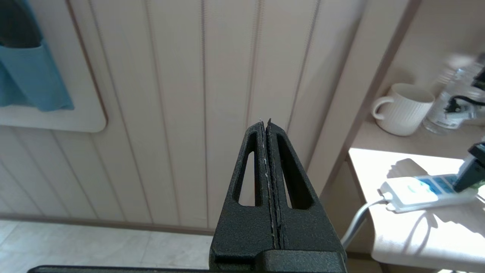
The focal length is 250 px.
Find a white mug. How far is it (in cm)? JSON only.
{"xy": [403, 107], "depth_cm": 51.9}
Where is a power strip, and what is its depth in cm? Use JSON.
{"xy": [420, 192], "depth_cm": 40.2}
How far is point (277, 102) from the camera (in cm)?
65.2
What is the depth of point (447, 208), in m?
0.41
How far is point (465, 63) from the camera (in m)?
0.53
